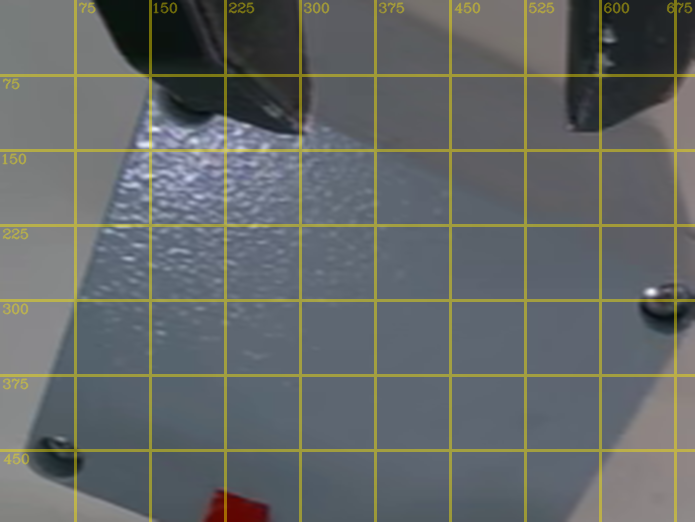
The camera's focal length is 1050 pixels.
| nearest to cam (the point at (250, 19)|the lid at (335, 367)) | The point at (250, 19) |
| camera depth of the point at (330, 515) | 16.2cm |
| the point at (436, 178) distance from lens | 13.3cm |
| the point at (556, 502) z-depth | 15.3cm |
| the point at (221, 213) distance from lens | 14.1cm |
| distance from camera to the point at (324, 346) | 14.8cm |
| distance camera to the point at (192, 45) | 7.7cm |
